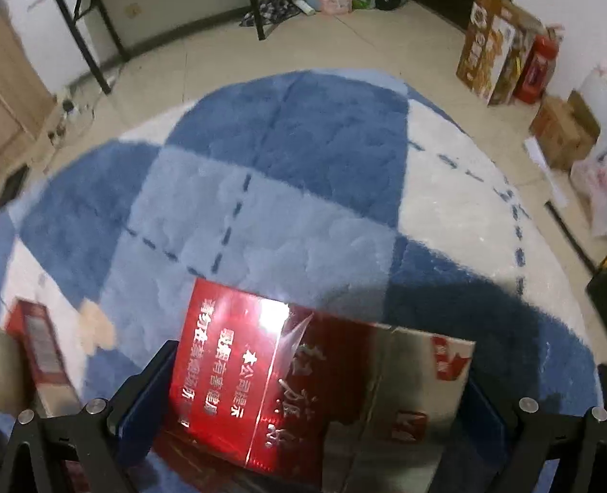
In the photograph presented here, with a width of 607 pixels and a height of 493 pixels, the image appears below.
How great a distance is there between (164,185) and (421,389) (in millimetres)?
149

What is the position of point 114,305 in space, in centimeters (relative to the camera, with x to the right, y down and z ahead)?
(-9.3, 2.8, 12.4)

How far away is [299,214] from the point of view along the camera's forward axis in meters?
0.131

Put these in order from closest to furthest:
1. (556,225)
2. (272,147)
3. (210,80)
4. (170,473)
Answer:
1. (170,473)
2. (272,147)
3. (556,225)
4. (210,80)

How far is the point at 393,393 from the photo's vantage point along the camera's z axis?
71 millimetres

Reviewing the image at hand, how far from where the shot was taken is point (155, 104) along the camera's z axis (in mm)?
1037

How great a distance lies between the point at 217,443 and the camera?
0.246 ft

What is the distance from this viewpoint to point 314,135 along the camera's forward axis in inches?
5.94

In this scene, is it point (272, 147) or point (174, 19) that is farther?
point (174, 19)

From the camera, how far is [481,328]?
0.105 metres

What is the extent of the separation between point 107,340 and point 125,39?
1.942m

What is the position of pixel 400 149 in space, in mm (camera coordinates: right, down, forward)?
(50, -51, 144)

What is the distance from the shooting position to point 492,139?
31.53 inches

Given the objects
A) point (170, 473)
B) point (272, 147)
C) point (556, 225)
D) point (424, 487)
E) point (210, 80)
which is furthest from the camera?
point (210, 80)

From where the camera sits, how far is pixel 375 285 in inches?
4.58

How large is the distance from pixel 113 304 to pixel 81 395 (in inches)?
2.11

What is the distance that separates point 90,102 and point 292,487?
1776 millimetres

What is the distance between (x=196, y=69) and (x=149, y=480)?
1.432 m

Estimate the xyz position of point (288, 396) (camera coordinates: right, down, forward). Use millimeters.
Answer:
(-4, 42, 76)

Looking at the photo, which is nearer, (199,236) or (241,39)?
(199,236)

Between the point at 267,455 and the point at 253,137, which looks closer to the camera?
the point at 267,455

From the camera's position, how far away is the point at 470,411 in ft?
0.237
